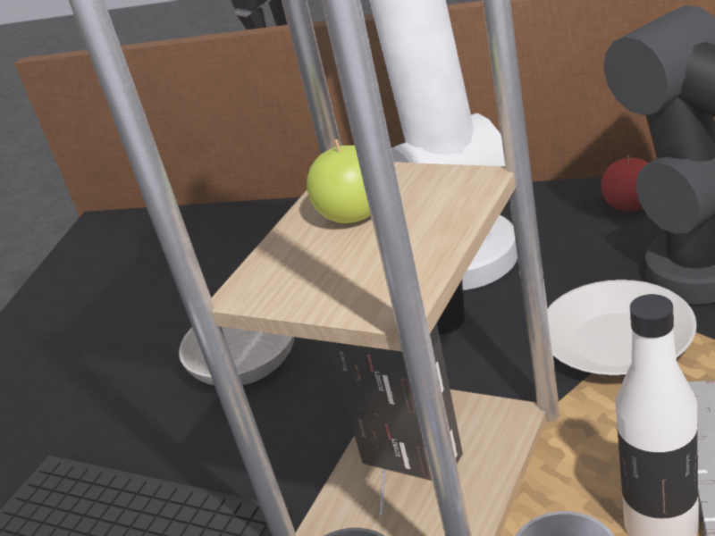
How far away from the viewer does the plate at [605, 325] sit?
Estimated at 102.8 cm.
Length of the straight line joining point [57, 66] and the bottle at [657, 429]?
Somewhere around 102.3 cm.
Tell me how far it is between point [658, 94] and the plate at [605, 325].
Roughly 25.3 cm in a straight line.
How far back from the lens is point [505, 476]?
It's about 86.8 cm away.
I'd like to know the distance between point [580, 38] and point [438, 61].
I get 25.5 cm.
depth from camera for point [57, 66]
Its depth is about 137.9 cm.
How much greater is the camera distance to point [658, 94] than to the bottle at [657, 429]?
21.7 cm, approximately.
